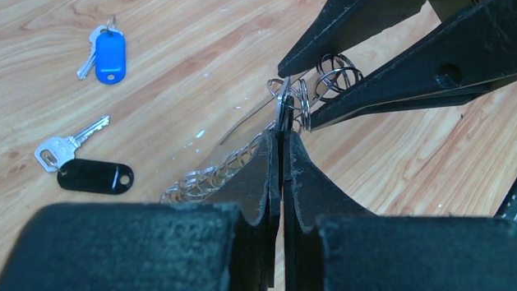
The vertical direction in the picture that takes the blue-tagged key at (109, 68) to the black-tagged key at (85, 175) is down.
Horizontal centring requires the blue-tagged key at (109, 68) to move toward the right.
